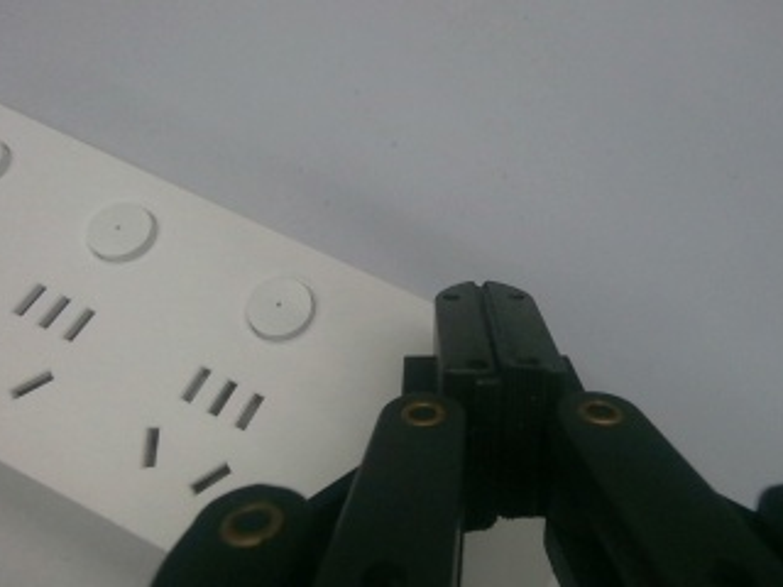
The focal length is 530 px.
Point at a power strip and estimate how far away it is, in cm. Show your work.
Position in the image: (155, 353)
Edge pixels: (42, 481), (176, 190)
Size in pixels = √((176 − 42)² + (481 − 190)²) = 320 px
True size ≈ 6.7 cm
Depth = focal length × true size ÷ size in pixels = 530 × 6.7 ÷ 320 = 11.1 cm
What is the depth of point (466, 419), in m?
0.074
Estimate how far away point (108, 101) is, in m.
0.174
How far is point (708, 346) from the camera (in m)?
0.157
